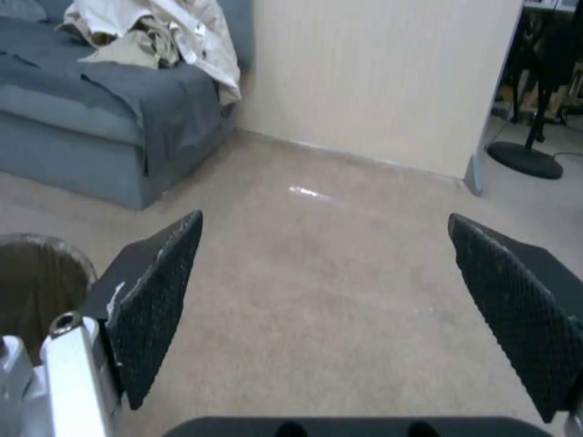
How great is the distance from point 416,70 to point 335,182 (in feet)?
1.73

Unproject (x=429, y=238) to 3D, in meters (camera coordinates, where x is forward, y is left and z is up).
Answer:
(1.013, -0.471, -0.038)

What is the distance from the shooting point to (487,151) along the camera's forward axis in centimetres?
177.6

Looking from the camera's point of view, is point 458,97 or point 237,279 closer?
point 237,279

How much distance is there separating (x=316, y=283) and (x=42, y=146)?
35.25 inches

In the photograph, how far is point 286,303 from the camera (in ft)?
2.34

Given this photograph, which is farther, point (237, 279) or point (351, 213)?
point (351, 213)

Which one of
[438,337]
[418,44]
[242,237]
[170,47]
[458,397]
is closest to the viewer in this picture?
[458,397]

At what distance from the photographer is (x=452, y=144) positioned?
1.37 m

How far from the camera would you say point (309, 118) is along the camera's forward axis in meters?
1.45

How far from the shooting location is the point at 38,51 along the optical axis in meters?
0.91

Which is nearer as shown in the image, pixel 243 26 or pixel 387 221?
pixel 387 221

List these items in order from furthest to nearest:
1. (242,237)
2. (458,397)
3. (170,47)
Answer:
(170,47), (242,237), (458,397)

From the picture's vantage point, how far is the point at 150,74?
91.1 cm

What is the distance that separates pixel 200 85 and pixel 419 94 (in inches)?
36.78

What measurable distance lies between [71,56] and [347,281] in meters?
0.99

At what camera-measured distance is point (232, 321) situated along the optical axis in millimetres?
650

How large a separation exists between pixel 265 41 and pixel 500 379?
1.28 meters

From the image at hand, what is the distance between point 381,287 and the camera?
2.622ft

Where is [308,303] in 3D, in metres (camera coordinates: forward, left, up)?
(0.723, -0.042, -0.146)

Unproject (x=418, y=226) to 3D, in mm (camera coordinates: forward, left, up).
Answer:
(1066, -456, -8)

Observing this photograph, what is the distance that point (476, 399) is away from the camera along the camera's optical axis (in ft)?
1.94

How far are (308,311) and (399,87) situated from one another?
3.216 feet
